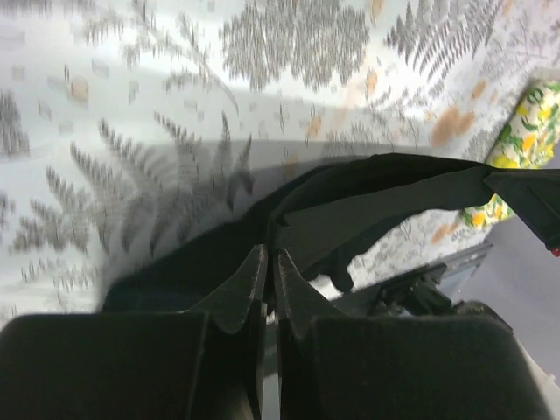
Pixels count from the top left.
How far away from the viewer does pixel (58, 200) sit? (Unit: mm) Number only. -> 189
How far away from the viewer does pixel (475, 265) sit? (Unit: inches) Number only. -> 30.3
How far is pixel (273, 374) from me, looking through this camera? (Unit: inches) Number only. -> 18.2
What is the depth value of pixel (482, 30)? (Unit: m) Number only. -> 0.324
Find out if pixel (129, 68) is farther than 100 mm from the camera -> Yes.
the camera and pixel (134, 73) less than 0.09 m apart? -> No.
